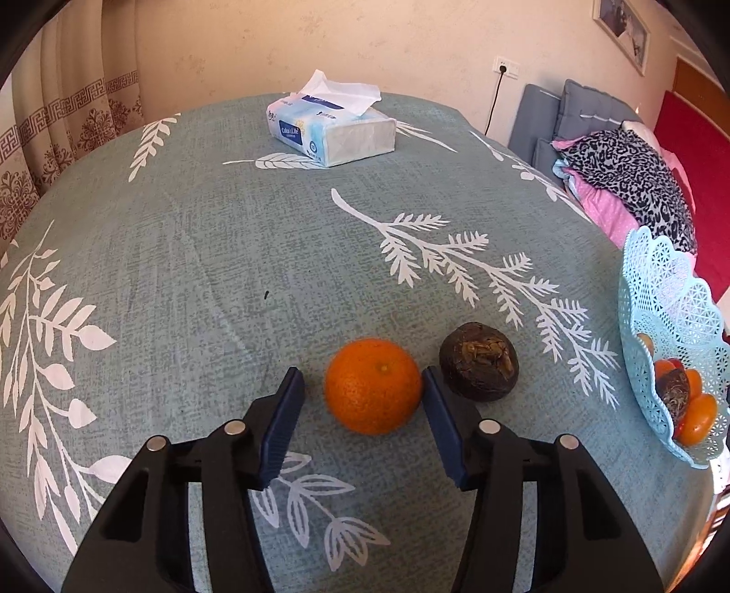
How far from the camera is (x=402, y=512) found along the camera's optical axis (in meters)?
0.09

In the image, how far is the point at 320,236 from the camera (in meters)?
0.18

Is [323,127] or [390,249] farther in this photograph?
[323,127]

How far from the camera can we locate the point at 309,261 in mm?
169

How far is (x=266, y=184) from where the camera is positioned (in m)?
0.21

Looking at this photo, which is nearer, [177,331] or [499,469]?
[499,469]

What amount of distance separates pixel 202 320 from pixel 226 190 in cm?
12.8

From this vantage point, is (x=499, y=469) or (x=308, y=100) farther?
(x=308, y=100)

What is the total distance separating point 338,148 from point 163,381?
0.23 metres

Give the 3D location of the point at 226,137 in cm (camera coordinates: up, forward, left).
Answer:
(20.0, 27.2, 16.6)

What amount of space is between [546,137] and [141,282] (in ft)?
5.48

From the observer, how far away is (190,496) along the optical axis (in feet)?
0.27

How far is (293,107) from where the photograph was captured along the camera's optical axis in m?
0.24

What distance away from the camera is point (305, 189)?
0.693ft

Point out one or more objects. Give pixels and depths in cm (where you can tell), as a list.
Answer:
- basket (657, 292)
- tissue pack (331, 130): 21.2 cm
- dark brown wrinkled fruit (479, 361): 11.7 cm
- orange (373, 386): 9.8 cm

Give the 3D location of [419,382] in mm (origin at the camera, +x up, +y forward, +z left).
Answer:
(-32, 107, -23)

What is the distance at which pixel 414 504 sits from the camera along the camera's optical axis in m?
0.10

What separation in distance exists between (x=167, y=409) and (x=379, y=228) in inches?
6.79
